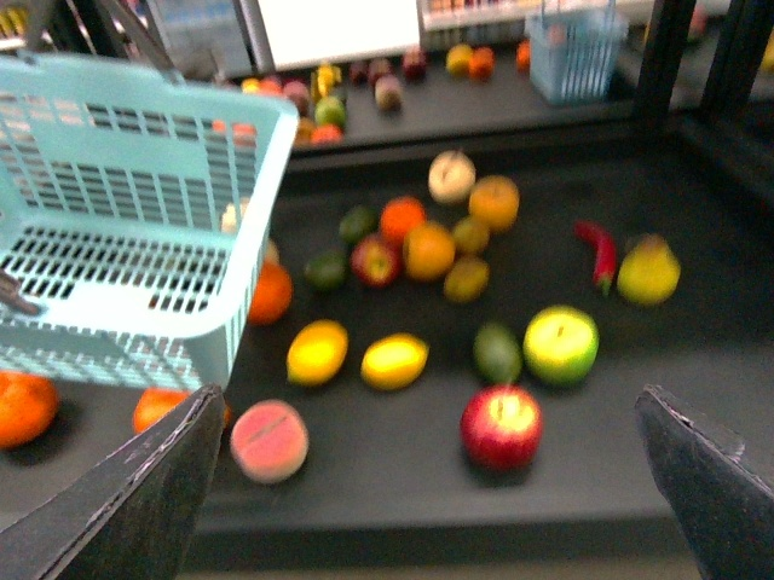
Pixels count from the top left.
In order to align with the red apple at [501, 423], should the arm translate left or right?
Right
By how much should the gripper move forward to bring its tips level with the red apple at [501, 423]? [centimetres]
~27.1 centimetres
